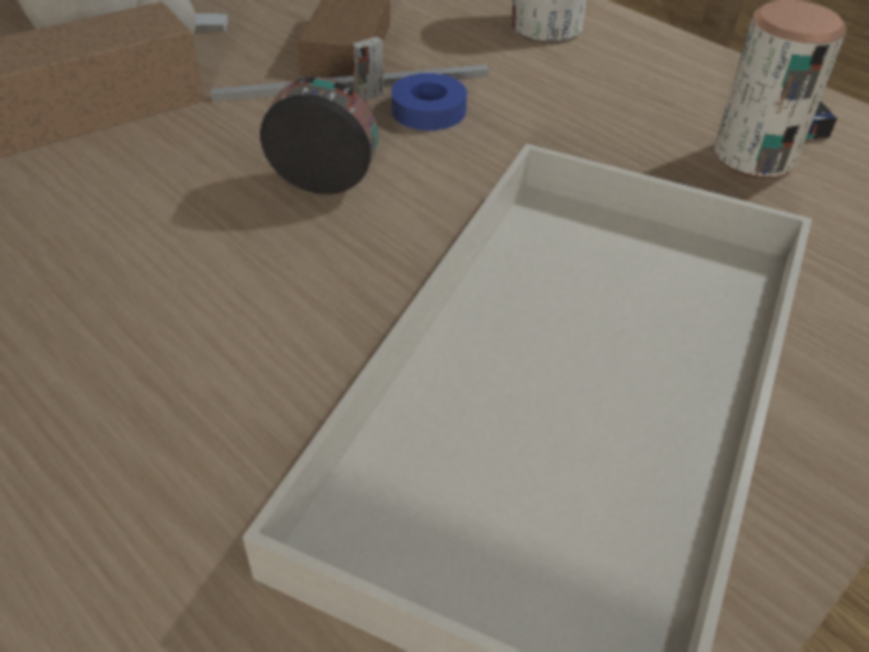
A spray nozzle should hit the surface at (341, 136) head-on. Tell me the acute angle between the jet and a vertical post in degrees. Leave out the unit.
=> 90
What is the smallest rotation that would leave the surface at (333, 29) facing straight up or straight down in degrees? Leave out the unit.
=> 0
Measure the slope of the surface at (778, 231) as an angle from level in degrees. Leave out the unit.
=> 90
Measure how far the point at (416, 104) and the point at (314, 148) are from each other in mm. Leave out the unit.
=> 135
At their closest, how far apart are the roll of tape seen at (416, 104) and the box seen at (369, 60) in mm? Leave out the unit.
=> 16
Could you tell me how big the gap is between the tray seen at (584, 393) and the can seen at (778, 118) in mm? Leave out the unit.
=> 92
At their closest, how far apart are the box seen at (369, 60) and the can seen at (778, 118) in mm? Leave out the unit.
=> 295
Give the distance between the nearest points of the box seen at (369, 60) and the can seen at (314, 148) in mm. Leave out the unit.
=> 113
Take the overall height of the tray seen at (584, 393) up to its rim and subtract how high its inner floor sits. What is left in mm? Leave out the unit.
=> 34
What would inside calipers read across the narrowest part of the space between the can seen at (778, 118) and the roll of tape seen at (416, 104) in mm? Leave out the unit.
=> 214
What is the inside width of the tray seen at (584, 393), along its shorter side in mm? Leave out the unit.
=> 200
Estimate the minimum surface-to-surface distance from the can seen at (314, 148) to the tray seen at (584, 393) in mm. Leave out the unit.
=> 97
